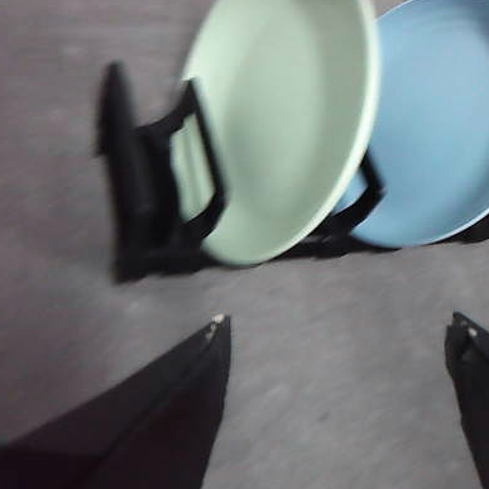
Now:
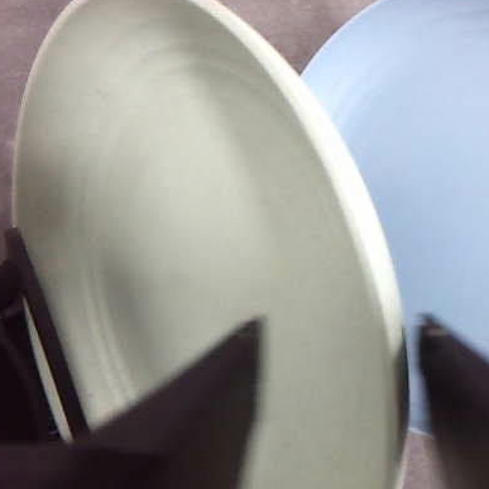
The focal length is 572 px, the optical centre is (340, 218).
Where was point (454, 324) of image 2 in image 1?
[427, 191]
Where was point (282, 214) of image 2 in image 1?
[340, 52]
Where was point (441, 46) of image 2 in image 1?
[427, 39]
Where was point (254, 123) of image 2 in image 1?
[332, 15]
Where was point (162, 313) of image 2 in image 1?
[266, 135]
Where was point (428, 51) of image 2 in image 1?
[421, 42]
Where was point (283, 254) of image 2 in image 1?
[339, 70]
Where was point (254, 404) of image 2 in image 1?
on the gripper
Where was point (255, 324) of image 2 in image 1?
on the gripper
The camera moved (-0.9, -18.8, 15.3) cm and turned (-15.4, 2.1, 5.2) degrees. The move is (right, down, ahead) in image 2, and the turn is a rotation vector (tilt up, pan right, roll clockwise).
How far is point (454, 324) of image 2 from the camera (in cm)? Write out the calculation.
Match in image 1: (427, 191)
Lens distortion: small
Without the rotation = (427, 191) rotated by (15.4, -2.1, -5.2) degrees = (399, 24)
Disparity in y = 24 - 324 = -300 px
Pixels from centre = 24 - 218 = -194 px
Depth = (focal length * move down - pixels from centre * move ahead) / disparity = (572 * (-18.8) - (-194) * 15.3) / (-300) = (-10753.6 - (-2968.2)) / (-300) = -7785.4 / (-300) = 26.0 cm
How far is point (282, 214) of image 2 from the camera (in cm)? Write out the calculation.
Match in image 1: (340, 52)
Lens distortion: small
Without the rotation = (340, 52) rotated by (15.4, -2.1, -5.2) degrees = (293, -132)
Disparity in y = -132 - 214 = -346 px
Pixels from centre = -132 - 218 = -350 px
Depth = (focal length * move down - pixels from centre * move ahead) / disparity = (572 * (-18.8) - (-350) * 15.3) / (-346) = (-10753.6 - (-5355)) / (-346) = -5398.6 / (-346) = 15.6 cm
